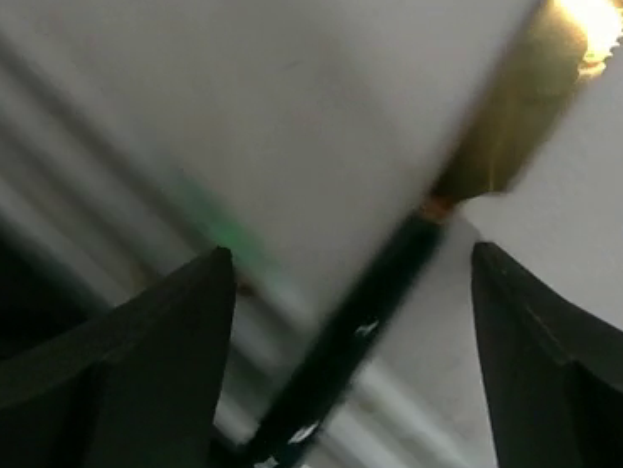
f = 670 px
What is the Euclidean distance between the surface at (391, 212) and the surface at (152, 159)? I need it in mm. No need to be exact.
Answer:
Somewhere around 58 mm.
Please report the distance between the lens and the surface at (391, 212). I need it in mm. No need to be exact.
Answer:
About 151 mm.
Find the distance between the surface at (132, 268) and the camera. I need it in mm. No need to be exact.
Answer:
Somewhere near 172 mm.
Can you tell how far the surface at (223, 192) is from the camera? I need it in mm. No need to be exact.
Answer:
Depth: 159 mm.
